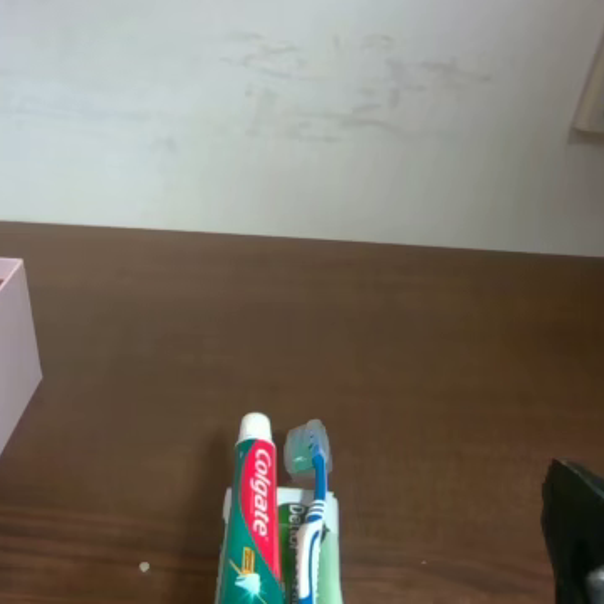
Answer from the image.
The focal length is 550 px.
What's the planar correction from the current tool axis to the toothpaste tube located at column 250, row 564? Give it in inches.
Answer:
Right: 0.2 in; down: 4.5 in
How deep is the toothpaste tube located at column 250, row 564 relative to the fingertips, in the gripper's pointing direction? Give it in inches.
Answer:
About 3.2 in
